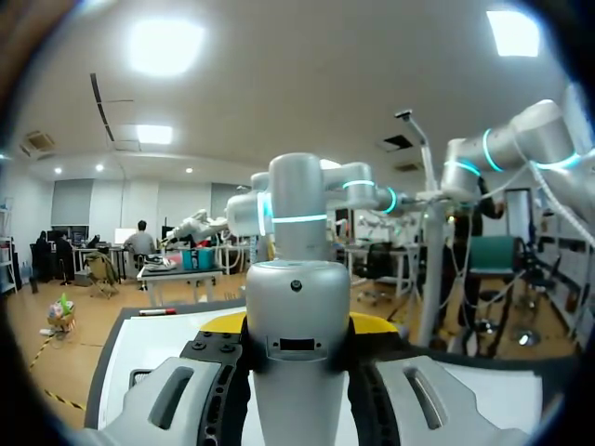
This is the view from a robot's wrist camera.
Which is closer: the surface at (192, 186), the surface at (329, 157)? the surface at (329, 157)
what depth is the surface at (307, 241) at 0.33 metres
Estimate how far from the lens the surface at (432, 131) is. 2.32 metres
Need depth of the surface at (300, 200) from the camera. 0.32 metres
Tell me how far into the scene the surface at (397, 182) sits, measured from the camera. 4.65 metres
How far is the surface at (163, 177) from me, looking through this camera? 3.86 metres
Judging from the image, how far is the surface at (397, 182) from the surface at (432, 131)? 2.39 metres
